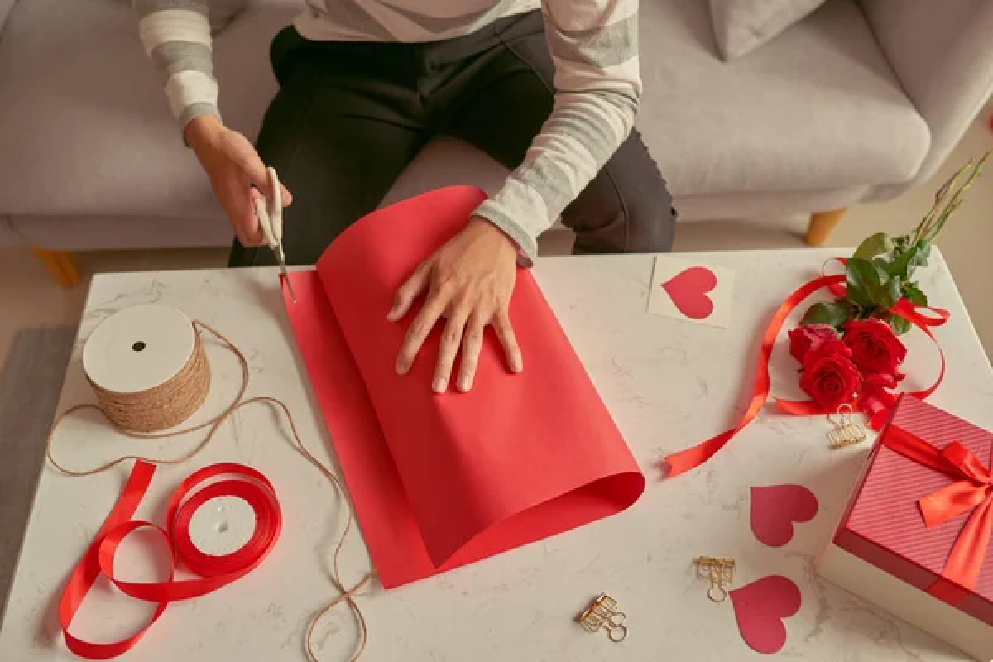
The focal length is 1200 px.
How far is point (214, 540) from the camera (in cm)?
118.1
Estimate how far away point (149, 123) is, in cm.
167.2
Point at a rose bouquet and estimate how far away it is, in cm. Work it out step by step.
Position in the image: (873, 311)
Opposite edges: (816, 404), (988, 153)
Apparent size = sqrt((988 - 816)^2 + (404 - 153)^2) = 304 px
Physical size: about 33.8 cm
Depth = focal length * physical size / apparent size = 1200 * 33.8 / 304 = 133.4 cm
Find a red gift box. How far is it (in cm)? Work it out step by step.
Position in the image: (924, 497)
Opposite edges: (906, 396), (947, 603)
Apparent size = sqrt((947 - 906)^2 + (603 - 396)^2) = 211 px
Physical size: about 19.6 cm
Depth = focal length * physical size / apparent size = 1200 * 19.6 / 211 = 111.5 cm
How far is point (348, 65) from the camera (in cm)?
157.8
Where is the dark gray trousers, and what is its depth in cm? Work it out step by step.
Position in the image: (419, 101)
Opposite edges: (267, 115), (651, 158)
Apparent size = sqrt((651 - 267)^2 + (158 - 115)^2) = 386 px
Physical size: about 50.9 cm
Depth = focal length * physical size / apparent size = 1200 * 50.9 / 386 = 158.2 cm
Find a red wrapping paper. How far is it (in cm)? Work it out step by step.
Position in the image: (452, 436)
Opposite edges: (330, 247), (545, 535)
Apparent size = sqrt((545 - 330)^2 + (535 - 247)^2) = 359 px
Physical size: about 36.5 cm
Depth = focal length * physical size / apparent size = 1200 * 36.5 / 359 = 122.0 cm
